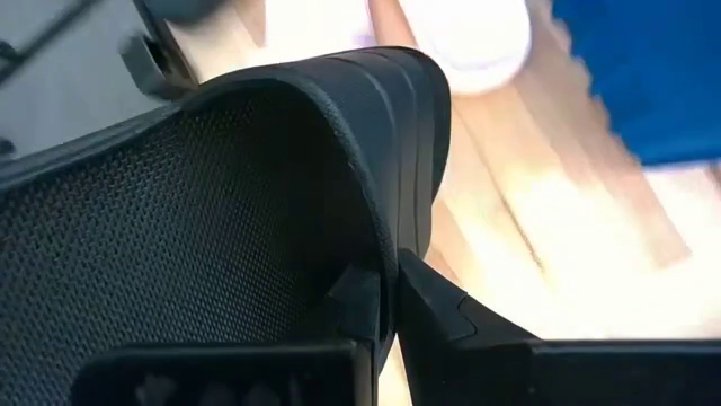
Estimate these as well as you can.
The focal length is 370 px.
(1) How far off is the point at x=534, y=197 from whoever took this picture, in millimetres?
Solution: 277 millimetres
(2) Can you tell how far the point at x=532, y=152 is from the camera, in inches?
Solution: 10.9 inches
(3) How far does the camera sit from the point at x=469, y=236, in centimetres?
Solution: 28.8 centimetres
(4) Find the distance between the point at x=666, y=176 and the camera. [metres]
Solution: 0.262 metres
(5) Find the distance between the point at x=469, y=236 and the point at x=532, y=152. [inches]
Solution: 3.1 inches
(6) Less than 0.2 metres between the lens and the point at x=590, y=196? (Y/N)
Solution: N
